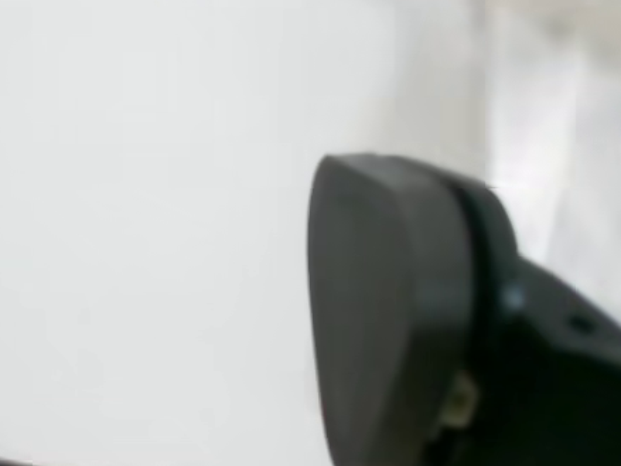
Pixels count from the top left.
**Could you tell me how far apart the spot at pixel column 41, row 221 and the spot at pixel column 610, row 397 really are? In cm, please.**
20

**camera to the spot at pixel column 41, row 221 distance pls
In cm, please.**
24

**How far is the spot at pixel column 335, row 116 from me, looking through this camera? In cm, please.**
22

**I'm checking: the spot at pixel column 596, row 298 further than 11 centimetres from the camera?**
yes

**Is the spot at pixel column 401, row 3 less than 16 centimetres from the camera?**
no

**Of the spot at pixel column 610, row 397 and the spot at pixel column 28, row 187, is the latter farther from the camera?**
yes

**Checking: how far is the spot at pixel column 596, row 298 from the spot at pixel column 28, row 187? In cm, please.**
17

